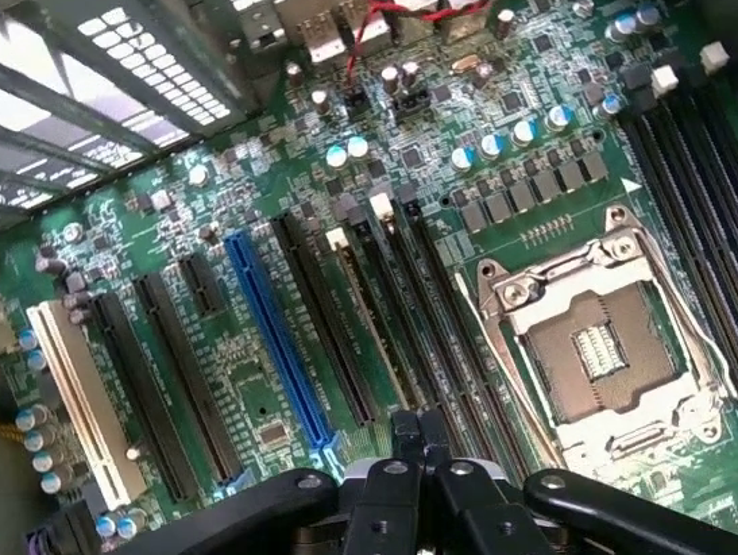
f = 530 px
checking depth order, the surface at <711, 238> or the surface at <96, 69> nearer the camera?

The surface at <96, 69>

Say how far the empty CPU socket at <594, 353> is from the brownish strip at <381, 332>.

About 8.6 centimetres

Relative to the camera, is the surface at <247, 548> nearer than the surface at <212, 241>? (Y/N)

Y

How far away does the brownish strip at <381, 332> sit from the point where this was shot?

About 21.3 centimetres

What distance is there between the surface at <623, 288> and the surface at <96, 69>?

About 19.6 centimetres

